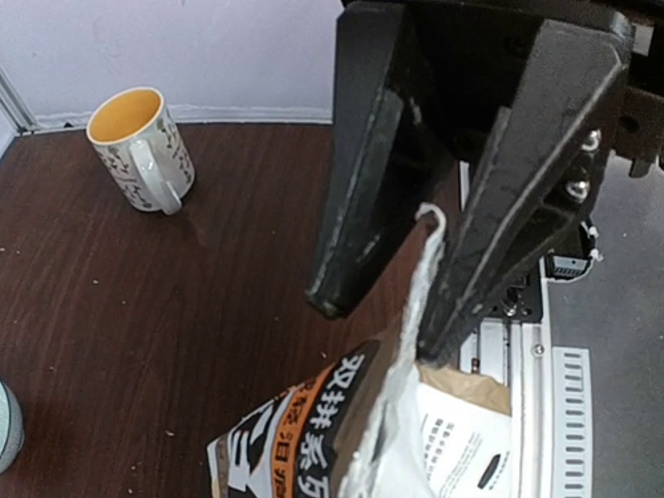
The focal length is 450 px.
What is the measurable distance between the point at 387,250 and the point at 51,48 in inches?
26.88

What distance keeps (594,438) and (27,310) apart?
61.0 cm

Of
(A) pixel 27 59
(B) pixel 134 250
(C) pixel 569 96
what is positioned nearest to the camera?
(C) pixel 569 96

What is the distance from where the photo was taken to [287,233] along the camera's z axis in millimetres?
464

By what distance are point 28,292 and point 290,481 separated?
1.592 ft

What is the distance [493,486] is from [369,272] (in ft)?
0.422

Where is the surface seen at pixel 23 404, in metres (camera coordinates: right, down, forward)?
(-0.330, 0.157, 0.377)

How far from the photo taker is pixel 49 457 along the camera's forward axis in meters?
0.346

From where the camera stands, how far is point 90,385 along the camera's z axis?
386 mm

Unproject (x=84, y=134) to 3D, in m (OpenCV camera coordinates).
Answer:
(-0.371, -0.179, 0.593)

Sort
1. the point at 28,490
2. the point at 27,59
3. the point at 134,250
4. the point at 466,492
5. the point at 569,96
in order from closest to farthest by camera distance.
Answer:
the point at 569,96, the point at 466,492, the point at 28,490, the point at 134,250, the point at 27,59

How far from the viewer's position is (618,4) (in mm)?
84

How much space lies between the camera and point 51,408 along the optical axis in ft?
1.225

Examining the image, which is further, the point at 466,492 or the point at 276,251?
the point at 276,251

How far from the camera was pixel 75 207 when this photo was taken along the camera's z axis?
514 mm

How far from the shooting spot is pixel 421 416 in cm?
15.3

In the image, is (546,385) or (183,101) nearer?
(546,385)

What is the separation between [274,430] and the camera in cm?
14.0

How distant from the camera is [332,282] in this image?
10.4 centimetres

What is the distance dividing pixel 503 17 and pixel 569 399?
1.177 feet

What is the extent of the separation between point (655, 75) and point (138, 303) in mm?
455

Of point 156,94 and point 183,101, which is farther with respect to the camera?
point 183,101

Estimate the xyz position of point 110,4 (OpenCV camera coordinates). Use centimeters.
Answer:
(-29.0, -32.9, 48.7)
